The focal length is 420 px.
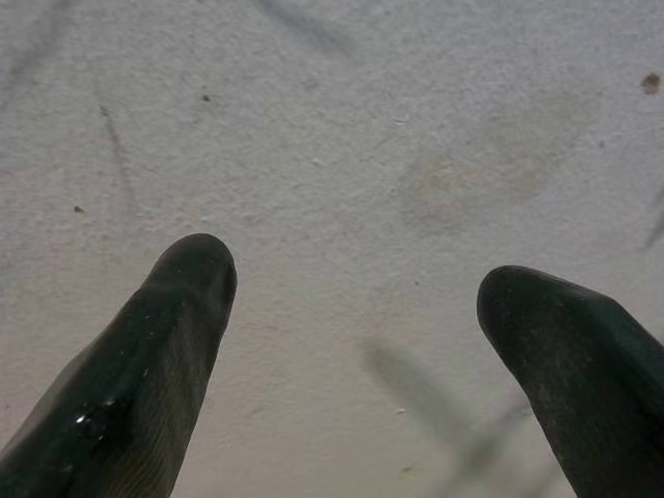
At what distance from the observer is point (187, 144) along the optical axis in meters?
0.123

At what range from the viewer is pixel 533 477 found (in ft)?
0.950

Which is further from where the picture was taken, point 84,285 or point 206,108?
point 84,285

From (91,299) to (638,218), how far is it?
22.0 cm

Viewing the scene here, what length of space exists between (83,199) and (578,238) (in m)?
0.188

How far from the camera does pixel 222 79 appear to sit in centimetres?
11.6

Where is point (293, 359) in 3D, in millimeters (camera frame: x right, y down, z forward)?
(-18, 50, 184)

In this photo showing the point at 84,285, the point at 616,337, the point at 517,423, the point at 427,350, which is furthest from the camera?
the point at 517,423

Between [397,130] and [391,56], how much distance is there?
0.023 m

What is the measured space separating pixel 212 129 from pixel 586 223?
153mm

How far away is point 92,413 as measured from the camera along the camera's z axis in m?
0.056

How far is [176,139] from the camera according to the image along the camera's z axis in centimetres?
12.2

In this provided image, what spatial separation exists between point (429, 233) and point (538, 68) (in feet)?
0.216

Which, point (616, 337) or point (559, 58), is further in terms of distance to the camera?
point (559, 58)

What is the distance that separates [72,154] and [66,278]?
4.4cm

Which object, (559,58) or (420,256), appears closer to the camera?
(559,58)

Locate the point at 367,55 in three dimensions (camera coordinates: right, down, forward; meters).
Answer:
(0.010, -0.055, 0.121)

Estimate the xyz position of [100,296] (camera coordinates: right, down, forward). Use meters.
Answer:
(-0.080, 0.017, 0.144)

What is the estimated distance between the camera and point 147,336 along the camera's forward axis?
0.209 ft

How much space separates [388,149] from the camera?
139 mm

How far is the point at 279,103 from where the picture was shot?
0.123 meters

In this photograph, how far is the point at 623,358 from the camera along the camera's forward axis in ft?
0.205

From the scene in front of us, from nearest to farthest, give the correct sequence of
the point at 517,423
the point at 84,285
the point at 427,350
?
the point at 84,285 < the point at 427,350 < the point at 517,423
